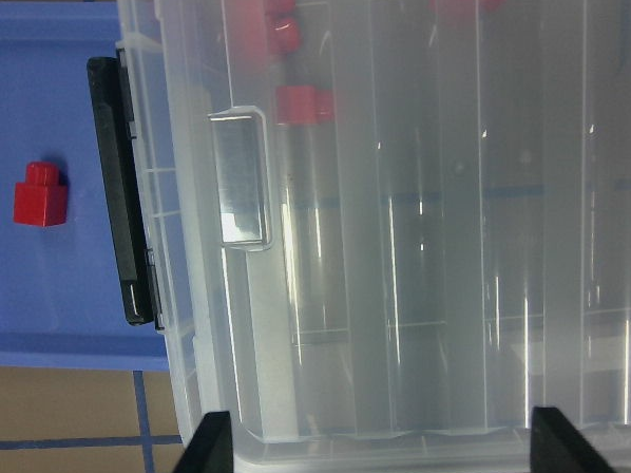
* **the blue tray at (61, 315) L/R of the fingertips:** Left
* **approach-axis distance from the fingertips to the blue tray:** 12.7 inches
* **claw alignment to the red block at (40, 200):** 11.3 inches to the left, then 2.5 inches up
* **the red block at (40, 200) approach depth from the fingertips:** 11.4 inches
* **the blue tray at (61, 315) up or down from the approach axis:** Down
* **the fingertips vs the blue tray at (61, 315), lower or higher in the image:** Lower
